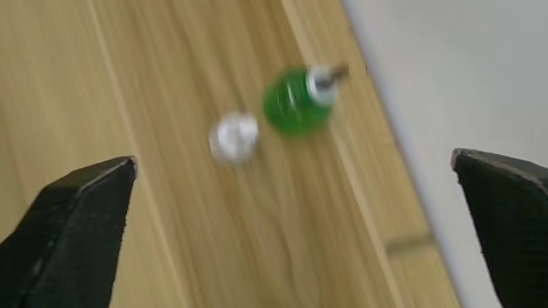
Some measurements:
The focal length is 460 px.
[request] Does the small white cap seen at x=233, y=138 surpass 6.2 centimeters in width?
[reply] Nope
[request] I'm wondering whether the capless green bottle seen at x=299, y=102 is less wide than 10 centimeters.
[reply] Yep
